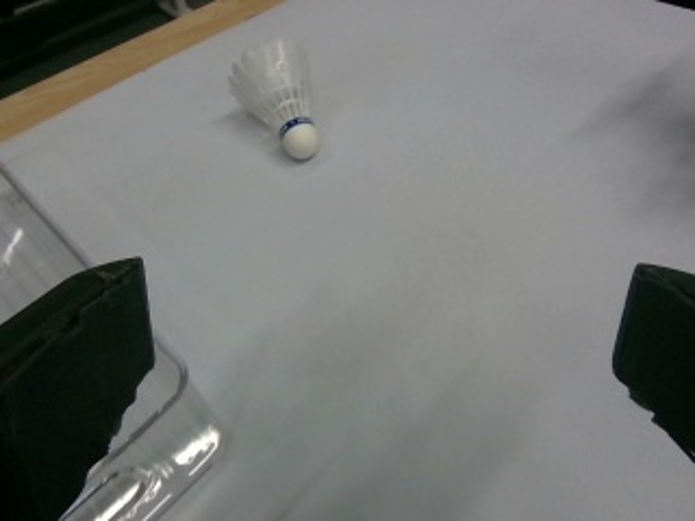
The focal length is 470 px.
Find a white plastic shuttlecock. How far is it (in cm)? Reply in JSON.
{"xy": [270, 79], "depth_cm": 32.7}
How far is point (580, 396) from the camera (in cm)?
23.3
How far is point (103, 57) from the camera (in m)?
0.442
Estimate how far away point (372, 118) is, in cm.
36.6
